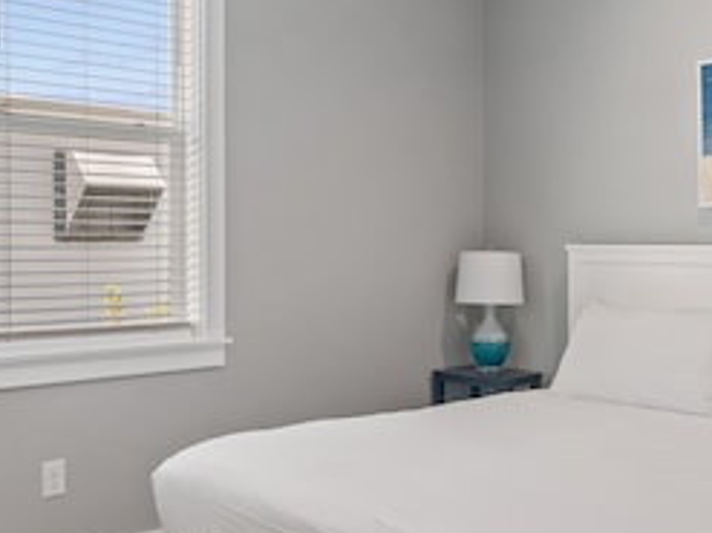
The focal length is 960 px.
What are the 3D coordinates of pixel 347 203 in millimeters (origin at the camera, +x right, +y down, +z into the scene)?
(-26, -285, 4314)

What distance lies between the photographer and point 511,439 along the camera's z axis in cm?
297

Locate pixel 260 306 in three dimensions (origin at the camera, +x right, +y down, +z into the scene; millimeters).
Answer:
(-383, 167, 4041)

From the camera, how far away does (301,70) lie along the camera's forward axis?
415 centimetres

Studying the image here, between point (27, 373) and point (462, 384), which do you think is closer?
point (27, 373)

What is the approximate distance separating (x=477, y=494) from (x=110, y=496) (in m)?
1.81

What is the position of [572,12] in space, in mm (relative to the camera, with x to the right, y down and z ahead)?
(1016, -1183, 4383)

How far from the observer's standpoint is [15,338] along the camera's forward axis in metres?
3.45

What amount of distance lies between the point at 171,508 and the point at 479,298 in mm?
1999

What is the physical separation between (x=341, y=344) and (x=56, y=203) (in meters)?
1.39

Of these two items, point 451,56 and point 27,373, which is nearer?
point 27,373

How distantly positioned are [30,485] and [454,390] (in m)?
1.91

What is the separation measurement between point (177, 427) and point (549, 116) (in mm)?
2219

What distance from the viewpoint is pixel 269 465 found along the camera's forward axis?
2667 millimetres

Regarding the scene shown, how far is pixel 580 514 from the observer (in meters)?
2.16

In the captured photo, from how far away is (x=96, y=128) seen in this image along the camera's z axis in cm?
365

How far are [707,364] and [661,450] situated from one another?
0.74 m

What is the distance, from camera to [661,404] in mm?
3446

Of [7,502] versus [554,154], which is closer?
[7,502]

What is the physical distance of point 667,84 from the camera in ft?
13.1

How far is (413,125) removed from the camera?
15.0 ft
